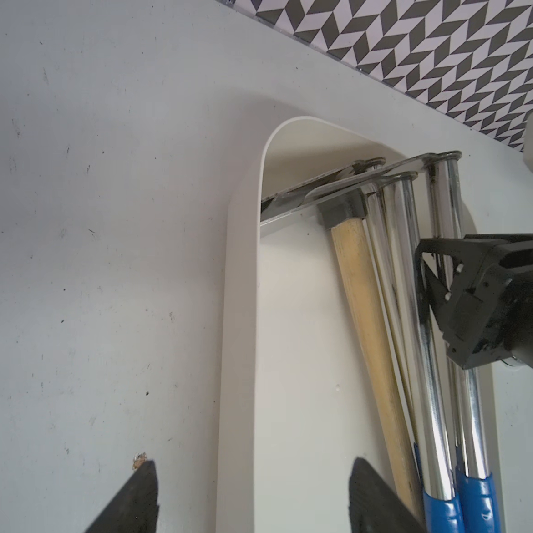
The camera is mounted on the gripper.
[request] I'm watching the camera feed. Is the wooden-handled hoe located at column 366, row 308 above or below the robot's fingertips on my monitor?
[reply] Above
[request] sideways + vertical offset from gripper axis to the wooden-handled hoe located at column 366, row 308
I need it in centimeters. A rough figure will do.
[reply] 13 centimeters to the right, 6 centimeters down
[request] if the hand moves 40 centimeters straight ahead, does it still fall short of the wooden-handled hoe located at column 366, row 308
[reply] No
